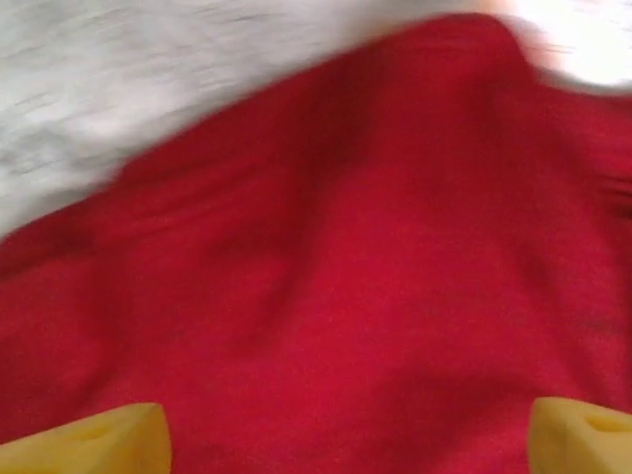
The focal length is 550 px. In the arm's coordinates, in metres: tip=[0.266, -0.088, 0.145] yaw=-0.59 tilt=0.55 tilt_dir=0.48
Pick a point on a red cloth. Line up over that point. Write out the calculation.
Red cloth: pixel (363, 267)
Where the gripper would land: (263, 327)
Offset right in the picture ≈ 0.037 m
Offset up in the picture ≈ 0.021 m
Picture right, in the arm's axes = (cos(yaw), sin(yaw)) = (cos(-0.59), sin(-0.59)) = (0.831, -0.556)
Picture up, in the arm's axes = (-sin(yaw), cos(yaw)) = (0.556, 0.831)
Move = offset right * picture right + offset up * picture up = 0.037 * (0.831, -0.556) + 0.021 * (0.556, 0.831) = (0.042, -0.003) m
New position = tip + move = (0.266, -0.088) + (0.042, -0.003) = (0.308, -0.091) m
Distance to move = sqrt(0.042^2 + (-0.003)^2) = 0.042 m
Lined up before moving (within 0.02 m)? 0.042 >= 0.02, so no
